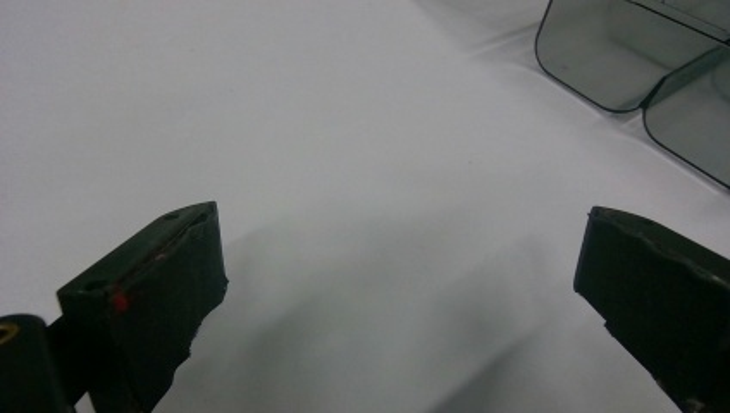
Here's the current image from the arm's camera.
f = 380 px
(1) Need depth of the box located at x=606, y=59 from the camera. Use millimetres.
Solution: approx. 196 mm
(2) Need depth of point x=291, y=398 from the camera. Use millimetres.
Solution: approx. 103 mm
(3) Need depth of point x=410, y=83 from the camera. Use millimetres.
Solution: approx. 185 mm
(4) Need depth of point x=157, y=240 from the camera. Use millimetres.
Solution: approx. 70 mm
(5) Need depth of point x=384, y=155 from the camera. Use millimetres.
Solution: approx. 157 mm
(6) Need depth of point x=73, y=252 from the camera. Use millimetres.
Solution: approx. 128 mm
